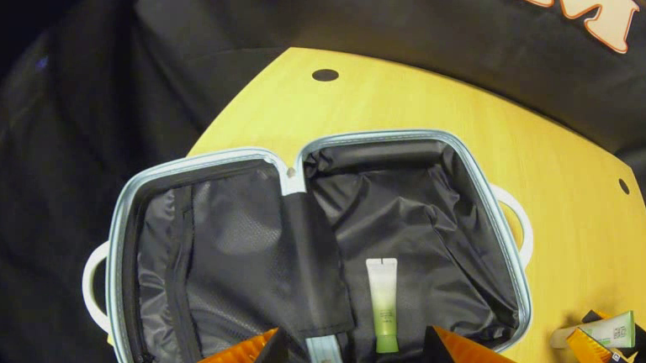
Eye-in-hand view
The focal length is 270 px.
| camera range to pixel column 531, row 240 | 10 inches |
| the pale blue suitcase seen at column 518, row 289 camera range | 8 inches |
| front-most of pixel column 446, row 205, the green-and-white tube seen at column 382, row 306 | The green-and-white tube seen at column 382, row 306 |
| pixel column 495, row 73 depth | 18 inches |
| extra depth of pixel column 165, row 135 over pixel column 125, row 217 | 19 inches |
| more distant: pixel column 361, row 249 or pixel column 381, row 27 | Pixel column 381, row 27 |
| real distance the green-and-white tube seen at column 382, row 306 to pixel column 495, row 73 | 23 inches |
